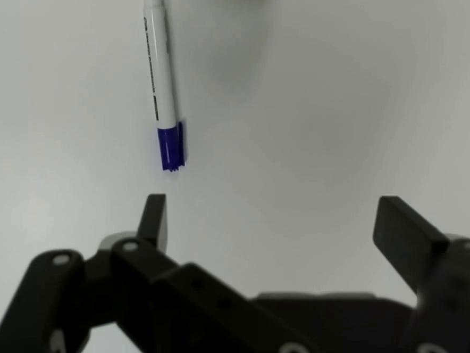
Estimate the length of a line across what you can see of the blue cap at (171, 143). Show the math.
True size ≈ 3.5 cm
Endpoints: (170, 128), (175, 170)
Size in pixels = √((175 − 170)² + (170 − 128)²) = 42 px
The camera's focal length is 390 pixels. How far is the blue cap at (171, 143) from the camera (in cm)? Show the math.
Depth = focal length × true size / size in pixels = 390 × 3.5 / 42 = 32.5 cm
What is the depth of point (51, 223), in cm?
35.3
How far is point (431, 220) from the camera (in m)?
0.374
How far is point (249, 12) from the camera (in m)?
0.289
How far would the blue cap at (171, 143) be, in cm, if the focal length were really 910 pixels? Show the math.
Depth = focal length × true size / size in pixels = 910 × 3.5 / 42 = 75.8 cm
